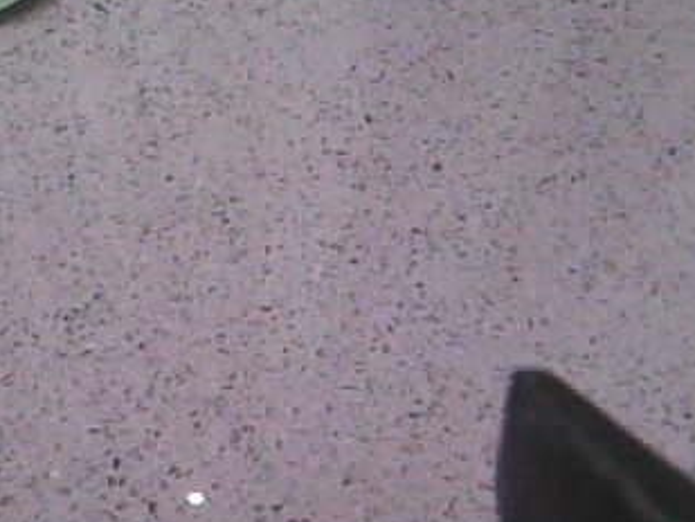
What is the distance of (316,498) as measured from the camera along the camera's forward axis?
29.2 centimetres

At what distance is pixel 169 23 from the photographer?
0.36m

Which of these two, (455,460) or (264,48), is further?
(264,48)

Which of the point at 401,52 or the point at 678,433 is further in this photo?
the point at 401,52

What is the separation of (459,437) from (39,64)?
17.6cm

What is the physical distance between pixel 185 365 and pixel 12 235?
0.07 meters

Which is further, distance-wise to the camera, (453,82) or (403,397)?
(453,82)

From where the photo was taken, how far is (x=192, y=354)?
1.006ft

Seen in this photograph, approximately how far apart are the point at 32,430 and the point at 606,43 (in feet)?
0.73

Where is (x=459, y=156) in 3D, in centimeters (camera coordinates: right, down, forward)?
(3.5, -3.3, 35.0)

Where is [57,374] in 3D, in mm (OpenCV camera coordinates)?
(-79, 31, 299)

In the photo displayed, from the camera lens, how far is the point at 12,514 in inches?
11.01

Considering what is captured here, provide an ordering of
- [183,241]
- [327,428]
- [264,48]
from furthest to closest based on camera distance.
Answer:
[264,48] → [183,241] → [327,428]

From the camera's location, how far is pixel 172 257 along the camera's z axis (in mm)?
320

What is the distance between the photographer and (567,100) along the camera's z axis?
366 millimetres

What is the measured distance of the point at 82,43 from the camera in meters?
0.36

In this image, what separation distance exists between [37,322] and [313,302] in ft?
0.26

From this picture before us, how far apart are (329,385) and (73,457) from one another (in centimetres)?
7.1

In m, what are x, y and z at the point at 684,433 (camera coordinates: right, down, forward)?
(0.088, 0.045, 0.314)

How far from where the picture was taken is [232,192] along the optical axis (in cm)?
33.4

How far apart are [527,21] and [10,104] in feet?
0.57

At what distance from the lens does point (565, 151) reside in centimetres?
35.6

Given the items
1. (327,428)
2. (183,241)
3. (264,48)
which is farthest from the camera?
(264,48)
